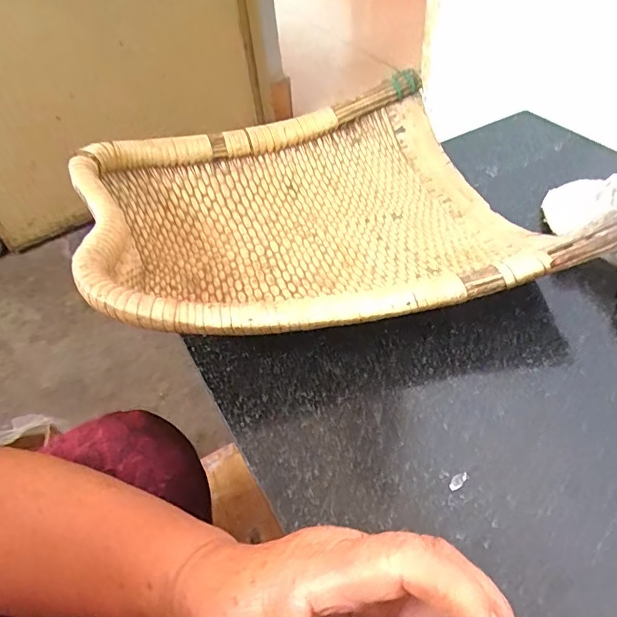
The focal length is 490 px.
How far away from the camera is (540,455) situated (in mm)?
317

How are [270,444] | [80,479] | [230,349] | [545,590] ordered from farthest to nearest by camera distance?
1. [230,349]
2. [270,444]
3. [80,479]
4. [545,590]

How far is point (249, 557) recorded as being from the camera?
227 millimetres

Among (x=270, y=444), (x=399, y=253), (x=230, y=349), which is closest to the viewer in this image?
(x=270, y=444)

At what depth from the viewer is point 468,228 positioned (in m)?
0.483

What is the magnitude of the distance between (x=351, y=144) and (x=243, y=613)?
521mm

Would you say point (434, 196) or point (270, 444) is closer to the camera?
point (270, 444)

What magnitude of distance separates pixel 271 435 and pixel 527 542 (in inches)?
7.06

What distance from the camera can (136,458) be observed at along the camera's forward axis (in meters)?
0.372

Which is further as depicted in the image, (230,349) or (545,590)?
(230,349)

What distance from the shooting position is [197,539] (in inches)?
10.21

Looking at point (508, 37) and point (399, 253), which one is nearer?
point (399, 253)

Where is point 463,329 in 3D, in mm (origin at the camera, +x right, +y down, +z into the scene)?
(129, 18, 404)

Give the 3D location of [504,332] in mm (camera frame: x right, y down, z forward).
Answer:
(161, 20, 395)

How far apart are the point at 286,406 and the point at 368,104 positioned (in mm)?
407

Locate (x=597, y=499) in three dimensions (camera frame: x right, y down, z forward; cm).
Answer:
(17.8, 11.7, 29.1)

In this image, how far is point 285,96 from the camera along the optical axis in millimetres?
1978

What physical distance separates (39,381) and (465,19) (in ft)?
3.693

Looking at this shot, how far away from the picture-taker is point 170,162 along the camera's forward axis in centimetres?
56.6

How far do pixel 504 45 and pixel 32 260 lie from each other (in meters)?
1.299

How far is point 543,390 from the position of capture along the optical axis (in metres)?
0.355

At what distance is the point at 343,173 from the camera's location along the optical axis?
57.8 centimetres

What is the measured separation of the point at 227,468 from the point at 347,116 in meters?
0.457
